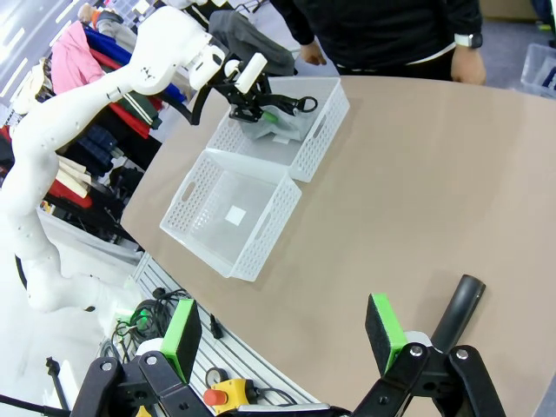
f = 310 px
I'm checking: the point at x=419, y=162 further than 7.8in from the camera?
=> Yep
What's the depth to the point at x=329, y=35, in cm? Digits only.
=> 66.9
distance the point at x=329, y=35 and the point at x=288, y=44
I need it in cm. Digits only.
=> 230.9
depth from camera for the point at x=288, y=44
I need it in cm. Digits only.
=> 266.6
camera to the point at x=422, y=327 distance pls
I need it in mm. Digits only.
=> 376
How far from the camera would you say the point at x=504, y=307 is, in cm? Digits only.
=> 32.1
